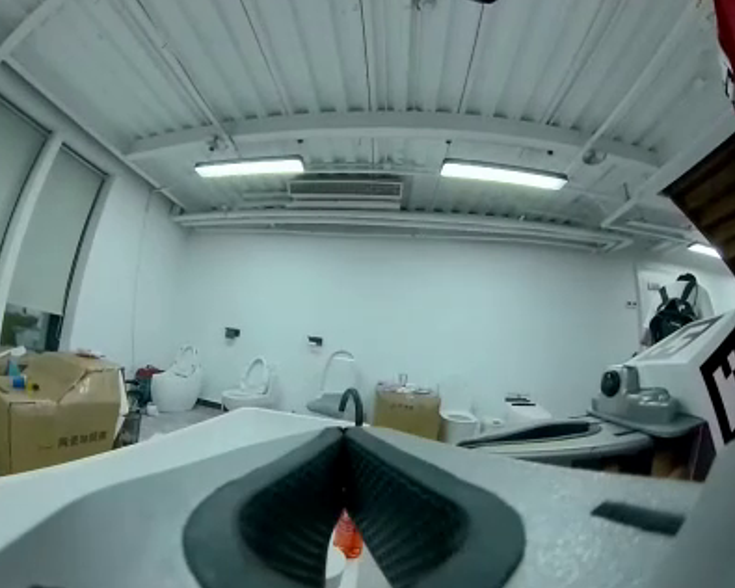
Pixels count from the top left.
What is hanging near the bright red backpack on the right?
The backpack is black, not red.
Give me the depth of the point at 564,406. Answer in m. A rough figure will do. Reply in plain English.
I'd say 3.2 meters.
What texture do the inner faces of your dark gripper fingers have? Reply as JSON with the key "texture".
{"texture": "ribbed"}
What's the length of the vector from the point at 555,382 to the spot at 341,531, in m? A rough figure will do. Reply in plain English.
Close to 3.8 meters.
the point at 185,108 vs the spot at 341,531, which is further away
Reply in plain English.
The point at 185,108 is the farther one.
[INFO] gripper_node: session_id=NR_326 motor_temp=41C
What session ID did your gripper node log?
NR_326
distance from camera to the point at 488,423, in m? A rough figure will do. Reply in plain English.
Its depth is about 2.5 meters.
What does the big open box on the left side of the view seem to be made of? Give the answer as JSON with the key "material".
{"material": "cardboard"}
